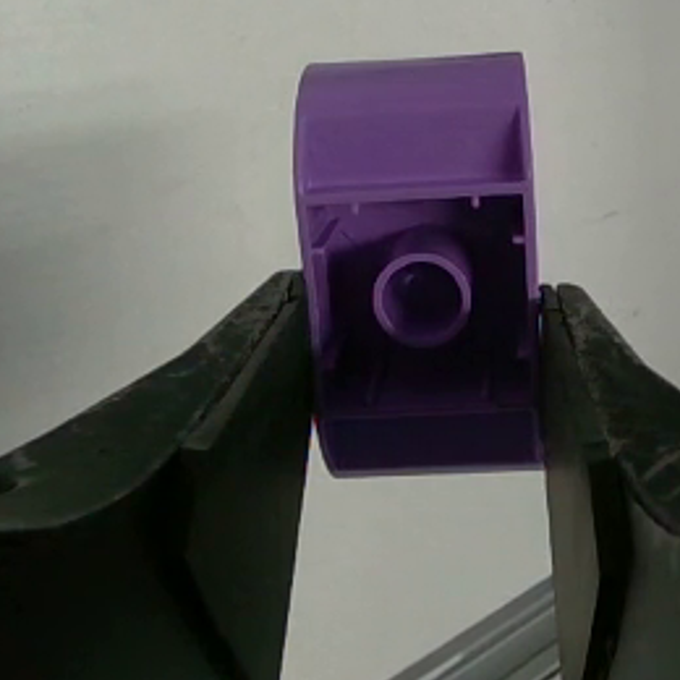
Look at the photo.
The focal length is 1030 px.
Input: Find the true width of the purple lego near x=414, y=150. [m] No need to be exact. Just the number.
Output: 0.03
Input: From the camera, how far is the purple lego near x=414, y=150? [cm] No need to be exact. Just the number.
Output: 14
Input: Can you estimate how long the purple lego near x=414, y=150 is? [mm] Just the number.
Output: 57
